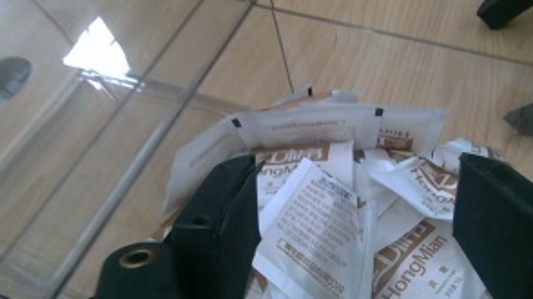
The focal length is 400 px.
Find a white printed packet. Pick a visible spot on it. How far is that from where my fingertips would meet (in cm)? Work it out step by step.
Where the fingertips would meet: at (349, 187), depth: about 11.4 cm
White printed packet: at (314, 254), depth: about 14.6 cm
Ahead = object depth - fingertip depth = 14.6 - 11.4 = 3.2 cm
Right of the fingertips: about -1.0 cm
Down from the fingertips: about 2.7 cm
Total distance = sqrt(ahead^2 + right^2 + down^2) = sqrt(3.2^2 + (-1.0)^2 + 2.7^2) = 4.3 cm
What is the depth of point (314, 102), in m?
0.183
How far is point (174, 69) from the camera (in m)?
0.157
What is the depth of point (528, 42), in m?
0.282
